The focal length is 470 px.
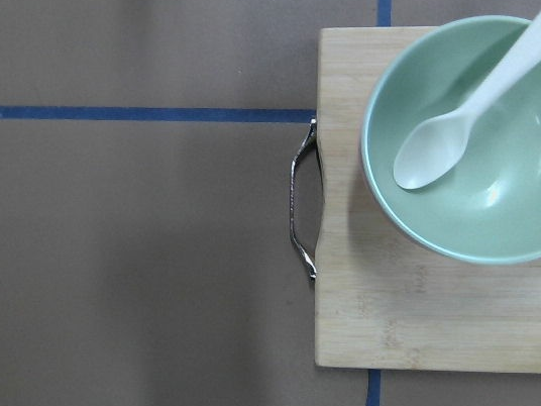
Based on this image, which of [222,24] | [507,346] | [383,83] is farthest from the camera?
[222,24]

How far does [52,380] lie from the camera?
0.353m

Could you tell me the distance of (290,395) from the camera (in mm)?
343

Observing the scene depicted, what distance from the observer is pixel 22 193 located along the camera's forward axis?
0.357 metres

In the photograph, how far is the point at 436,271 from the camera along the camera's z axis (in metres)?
0.325

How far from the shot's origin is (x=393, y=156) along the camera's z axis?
0.299 metres

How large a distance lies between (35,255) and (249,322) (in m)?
0.171

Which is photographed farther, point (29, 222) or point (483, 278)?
point (29, 222)

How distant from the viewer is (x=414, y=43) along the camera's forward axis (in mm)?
261

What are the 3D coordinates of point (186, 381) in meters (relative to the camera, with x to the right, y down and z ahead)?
(-0.063, 0.133, 0.347)

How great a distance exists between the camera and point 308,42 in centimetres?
34.7

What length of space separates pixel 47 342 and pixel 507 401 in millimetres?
340

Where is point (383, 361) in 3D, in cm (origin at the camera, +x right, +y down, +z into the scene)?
(7.8, 11.0, 32.6)

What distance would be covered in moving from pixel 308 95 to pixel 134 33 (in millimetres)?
141

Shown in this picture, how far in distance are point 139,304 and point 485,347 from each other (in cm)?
25.0

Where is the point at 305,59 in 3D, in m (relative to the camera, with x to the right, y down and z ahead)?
(0.026, -0.107, 0.347)

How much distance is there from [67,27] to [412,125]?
268mm

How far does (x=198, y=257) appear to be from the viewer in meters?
0.349

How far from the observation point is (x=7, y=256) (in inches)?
14.04

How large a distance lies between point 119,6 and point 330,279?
0.850 ft

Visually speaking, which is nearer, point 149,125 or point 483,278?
point 483,278

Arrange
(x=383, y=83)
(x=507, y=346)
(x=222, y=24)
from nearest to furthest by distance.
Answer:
1. (x=383, y=83)
2. (x=507, y=346)
3. (x=222, y=24)

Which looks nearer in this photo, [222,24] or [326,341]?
[326,341]
